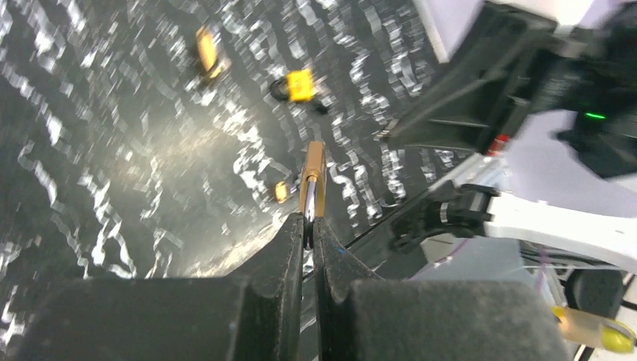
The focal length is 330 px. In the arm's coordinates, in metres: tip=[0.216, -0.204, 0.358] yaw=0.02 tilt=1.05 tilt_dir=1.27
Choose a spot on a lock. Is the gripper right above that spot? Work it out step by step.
Lock: at (313, 175)
Going straight down, the gripper lands at: (191, 215)
Gap right in the image: about 0.001 m
Gap up in the image: about 0.021 m
Image right, in the arm's axes = (cos(yaw), sin(yaw)) = (cos(0.02), sin(0.02)) = (1.000, 0.020)
Image up, in the arm's axes = (-sin(yaw), cos(yaw)) = (-0.020, 1.000)
Move = gap right * image right + gap up * image up = 0.001 * (1.000, 0.020) + 0.021 * (-0.020, 1.000) = (0.001, 0.021) m
Target = tip + move = (0.216, -0.204) + (0.001, 0.021) = (0.217, -0.183) m
Length of the move = sqrt(0.001^2 + 0.021^2) = 0.021 m
Lined up (within 0.02 m)? 0.021 >= 0.02, so no
